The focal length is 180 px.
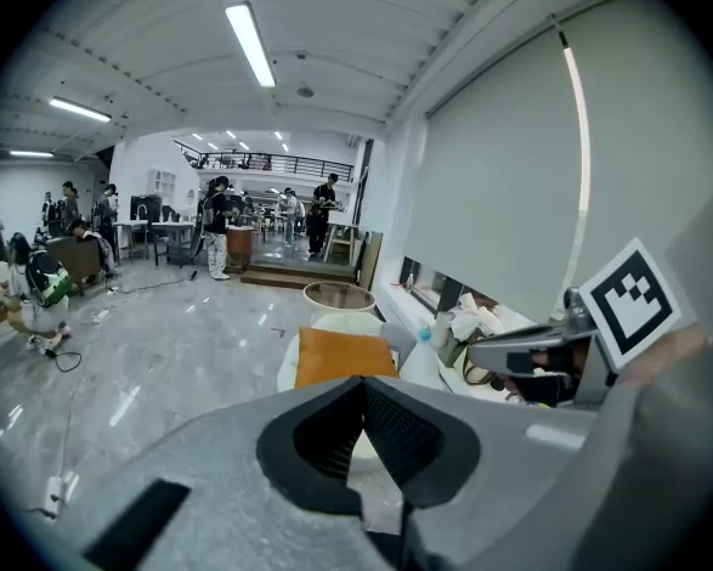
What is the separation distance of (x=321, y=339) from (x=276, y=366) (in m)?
0.577

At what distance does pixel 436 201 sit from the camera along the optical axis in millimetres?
1529

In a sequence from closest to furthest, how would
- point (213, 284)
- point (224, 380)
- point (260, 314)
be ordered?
point (224, 380)
point (260, 314)
point (213, 284)

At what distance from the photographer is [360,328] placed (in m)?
1.184

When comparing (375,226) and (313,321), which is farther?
(375,226)

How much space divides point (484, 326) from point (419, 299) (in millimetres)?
1054

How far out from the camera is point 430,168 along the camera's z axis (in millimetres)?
1649

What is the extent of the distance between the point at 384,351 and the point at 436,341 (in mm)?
323

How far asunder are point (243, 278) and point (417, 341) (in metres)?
2.582

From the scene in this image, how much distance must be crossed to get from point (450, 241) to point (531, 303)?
2.617ft

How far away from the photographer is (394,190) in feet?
6.878

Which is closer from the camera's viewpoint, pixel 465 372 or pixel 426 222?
pixel 465 372

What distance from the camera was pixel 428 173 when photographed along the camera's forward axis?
1.698m

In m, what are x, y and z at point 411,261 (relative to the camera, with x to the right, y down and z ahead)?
(0.664, -0.291, 2.164)

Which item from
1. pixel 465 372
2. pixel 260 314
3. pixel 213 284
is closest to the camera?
pixel 465 372

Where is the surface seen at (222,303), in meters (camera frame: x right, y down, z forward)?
(-1.552, 0.201, 1.864)

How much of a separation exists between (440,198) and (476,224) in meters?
0.569

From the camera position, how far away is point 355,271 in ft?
10.794

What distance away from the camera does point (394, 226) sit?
2.076 meters

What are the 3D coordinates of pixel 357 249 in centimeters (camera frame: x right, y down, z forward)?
(2.0, -65.8, 331.2)

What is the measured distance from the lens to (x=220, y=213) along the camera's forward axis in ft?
7.171

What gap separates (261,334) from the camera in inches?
59.89
